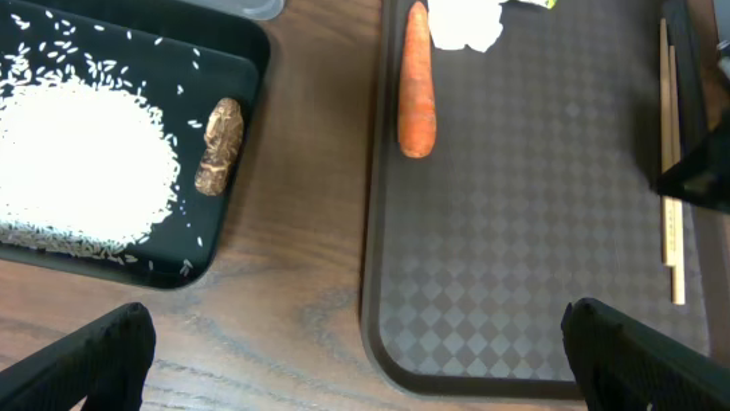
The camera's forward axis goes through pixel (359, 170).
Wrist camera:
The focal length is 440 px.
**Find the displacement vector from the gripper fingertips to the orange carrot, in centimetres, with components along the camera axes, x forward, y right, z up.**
(22.1, 4.3, 7.1)

